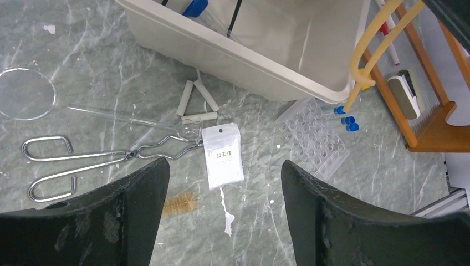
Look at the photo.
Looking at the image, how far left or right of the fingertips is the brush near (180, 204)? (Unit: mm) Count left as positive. 69
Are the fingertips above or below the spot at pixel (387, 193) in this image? above
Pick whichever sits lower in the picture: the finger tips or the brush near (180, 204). the brush near (180, 204)
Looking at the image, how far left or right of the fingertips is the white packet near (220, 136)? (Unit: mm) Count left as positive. 15
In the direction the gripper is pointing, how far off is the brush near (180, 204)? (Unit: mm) 52
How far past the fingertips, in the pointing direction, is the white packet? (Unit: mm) 141
